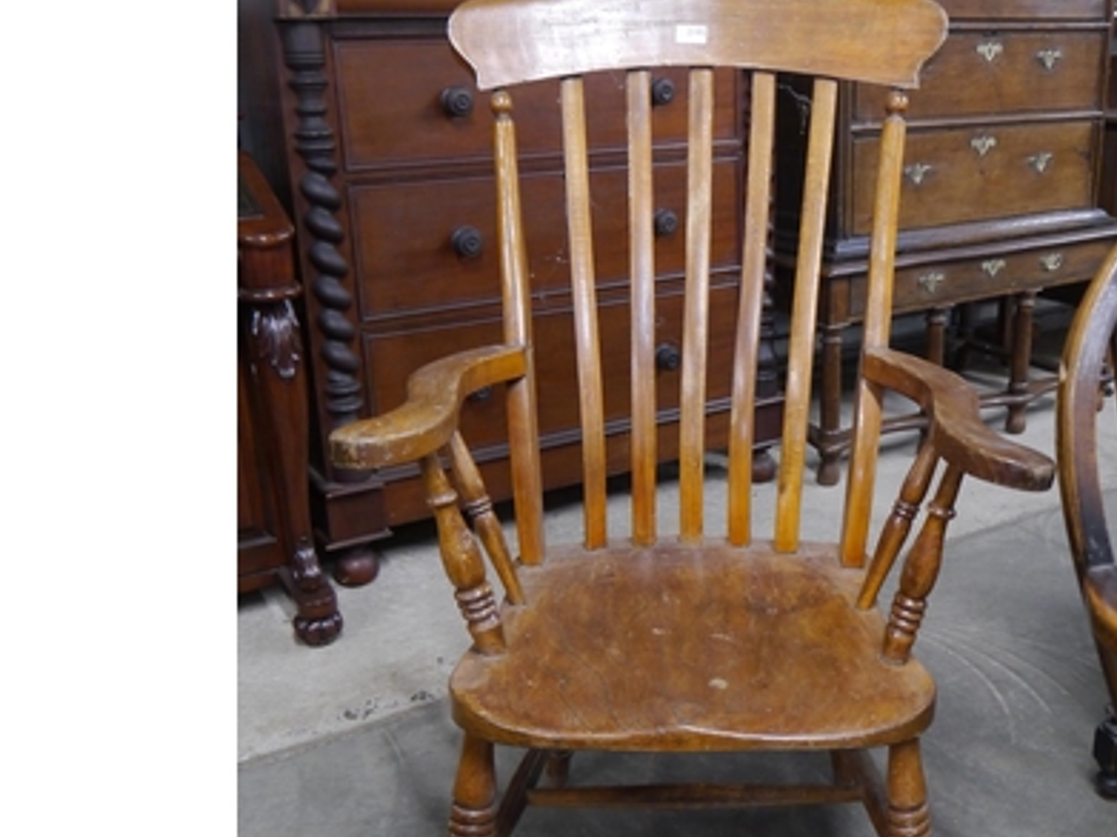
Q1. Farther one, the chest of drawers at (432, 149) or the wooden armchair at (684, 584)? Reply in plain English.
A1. The chest of drawers is further.

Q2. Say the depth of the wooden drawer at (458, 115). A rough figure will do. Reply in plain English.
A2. It's about 10 ft away.

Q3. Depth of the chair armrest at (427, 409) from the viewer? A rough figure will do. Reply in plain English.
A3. Roughly 7 ft.

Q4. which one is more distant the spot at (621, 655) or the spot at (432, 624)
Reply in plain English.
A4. The spot at (432, 624) is the more distant one.

